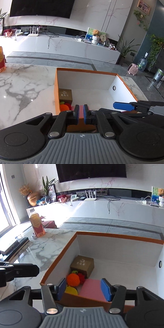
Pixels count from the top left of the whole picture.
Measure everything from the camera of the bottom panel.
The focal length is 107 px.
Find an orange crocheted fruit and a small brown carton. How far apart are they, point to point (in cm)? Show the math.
Orange crocheted fruit: at (73, 280), depth: about 30.2 cm
Small brown carton: at (82, 264), depth: about 33.1 cm
Offset in the image plane: about 5.2 cm
Depth offset = 33.1 - 30.2 = 2.9 cm
Straight-line distance = sqrt(offset in the image plane^2 + depth offset^2) = sqrt(5.2^2 + 2.9^2) = 6.0 cm
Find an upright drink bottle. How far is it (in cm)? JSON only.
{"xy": [36, 224], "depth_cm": 58.6}
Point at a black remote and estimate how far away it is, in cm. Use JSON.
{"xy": [20, 243], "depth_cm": 56.3}
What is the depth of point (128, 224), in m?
1.44
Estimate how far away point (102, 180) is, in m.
1.45
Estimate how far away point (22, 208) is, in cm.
219.6
